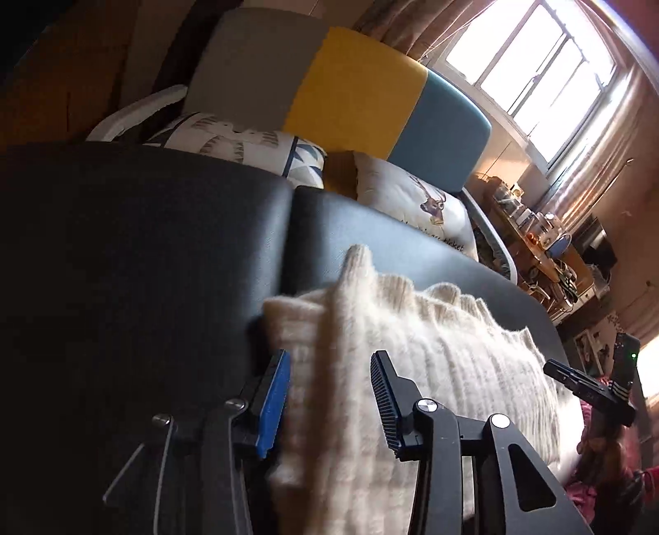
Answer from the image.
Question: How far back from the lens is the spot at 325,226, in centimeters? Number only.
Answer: 32.0

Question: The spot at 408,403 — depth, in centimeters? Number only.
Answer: 8.4

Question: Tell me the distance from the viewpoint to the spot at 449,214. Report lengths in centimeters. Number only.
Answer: 77.8

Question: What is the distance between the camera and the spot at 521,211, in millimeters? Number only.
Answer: 1041

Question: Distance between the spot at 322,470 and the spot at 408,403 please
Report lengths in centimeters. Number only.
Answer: 8.1

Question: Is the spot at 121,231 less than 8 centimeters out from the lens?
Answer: No

